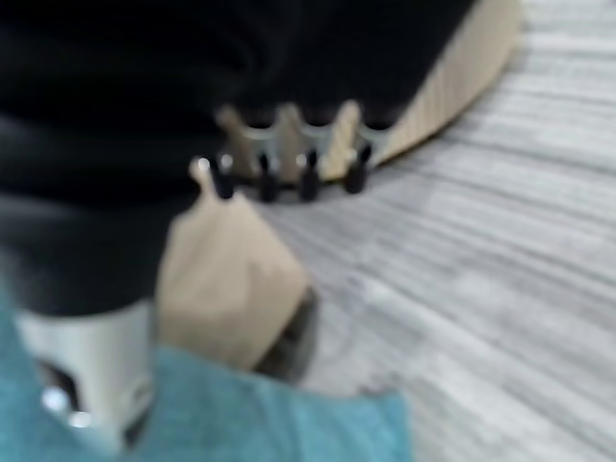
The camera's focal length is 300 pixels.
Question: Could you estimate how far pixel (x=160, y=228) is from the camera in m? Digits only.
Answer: 0.068

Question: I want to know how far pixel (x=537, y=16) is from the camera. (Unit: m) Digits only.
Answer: 0.489

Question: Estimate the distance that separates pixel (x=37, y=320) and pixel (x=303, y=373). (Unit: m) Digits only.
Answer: 0.343

